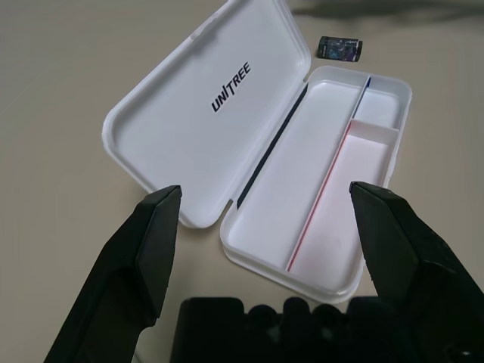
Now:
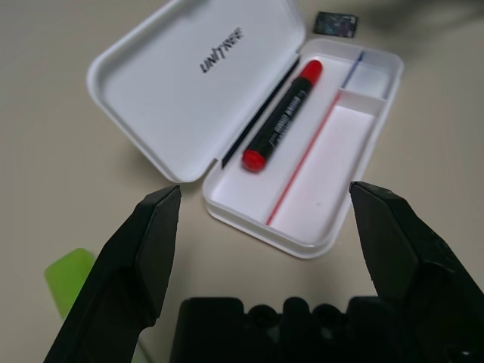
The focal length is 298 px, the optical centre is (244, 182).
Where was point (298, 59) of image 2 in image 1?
[305, 87]
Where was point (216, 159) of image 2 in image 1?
[231, 200]
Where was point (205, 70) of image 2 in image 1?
[216, 109]
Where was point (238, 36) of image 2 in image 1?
[247, 71]
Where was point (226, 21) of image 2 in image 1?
[235, 57]
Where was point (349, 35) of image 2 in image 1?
[354, 60]
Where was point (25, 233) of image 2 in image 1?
[36, 284]
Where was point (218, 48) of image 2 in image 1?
[228, 85]
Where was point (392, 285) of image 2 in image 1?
on the gripper
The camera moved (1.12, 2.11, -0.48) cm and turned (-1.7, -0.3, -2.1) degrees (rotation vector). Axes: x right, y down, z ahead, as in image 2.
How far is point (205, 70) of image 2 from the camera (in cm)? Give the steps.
In image 1: (216, 109)
Lens distortion: small
With the camera's turn undone = (216, 109) rotated by (1.7, 0.3, 2.1) degrees = (220, 99)
Disparity in y = 99 - 70 = 29 px
Pixels from centre = 99 - 182 = -83 px
Depth = (focal length × move down - pixels from centre × move ahead) / disparity = (298 × 2.11 - (-83) × (-0.48)) / 29 = (628.78 - 39.84) / 29 = 588.94 / 29 = 20.3 cm
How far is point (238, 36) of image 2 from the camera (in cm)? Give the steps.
In image 1: (247, 71)
Lens distortion: small
With the camera's turn undone = (247, 71) rotated by (1.7, 0.3, 2.1) degrees = (253, 61)
Disparity in y = 61 - 36 = 25 px
Pixels from centre = 61 - 182 = -121 px
Depth = (focal length × move down - pixels from centre × move ahead) / disparity = (298 × 2.11 - (-121) × (-0.48)) / 25 = (628.78 - 58.08) / 25 = 570.7 / 25 = 22.8 cm
